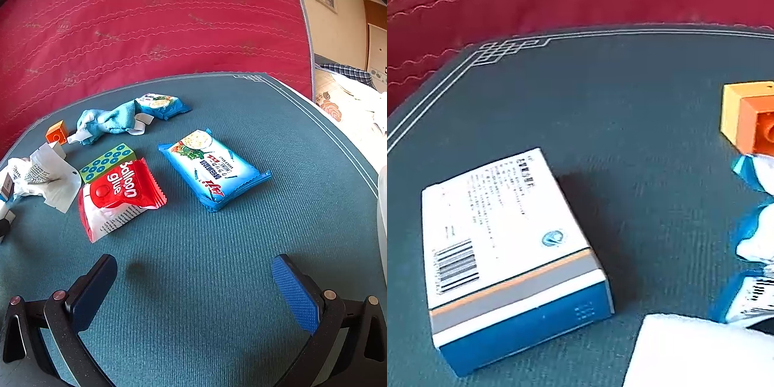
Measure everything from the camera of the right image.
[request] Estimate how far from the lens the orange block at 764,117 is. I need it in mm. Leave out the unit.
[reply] 217
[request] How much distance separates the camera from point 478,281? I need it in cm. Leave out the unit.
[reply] 15.6
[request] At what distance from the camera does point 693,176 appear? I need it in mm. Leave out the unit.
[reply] 221
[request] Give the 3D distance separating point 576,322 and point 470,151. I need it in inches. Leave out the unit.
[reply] 6.6
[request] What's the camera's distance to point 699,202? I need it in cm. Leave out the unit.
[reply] 20.5
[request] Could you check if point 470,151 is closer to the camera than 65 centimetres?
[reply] yes
